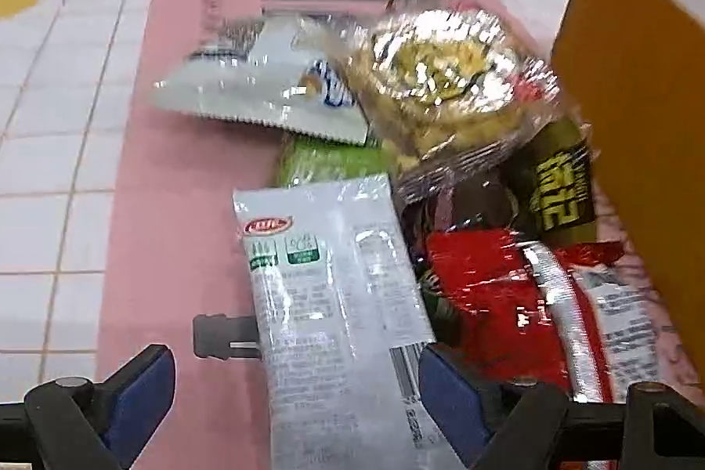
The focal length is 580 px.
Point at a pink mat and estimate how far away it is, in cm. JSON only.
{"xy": [175, 178], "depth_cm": 27.7}
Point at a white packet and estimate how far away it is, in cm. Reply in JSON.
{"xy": [341, 342], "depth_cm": 17.8}
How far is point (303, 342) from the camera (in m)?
0.178
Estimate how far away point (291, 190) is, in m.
0.222
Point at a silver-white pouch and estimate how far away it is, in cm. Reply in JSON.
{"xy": [247, 76], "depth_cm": 26.5}
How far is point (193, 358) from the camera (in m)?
0.208
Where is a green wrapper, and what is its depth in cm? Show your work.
Position in the image: (332, 163)
Edges: (278, 159), (389, 171)
Apparent size = √((389 - 278)² + (171 - 159)²) = 112 px
Actual size ≈ 5.1 cm
Distance = focal length × actual size / apparent size = 580 × 5.1 / 112 = 26.4 cm
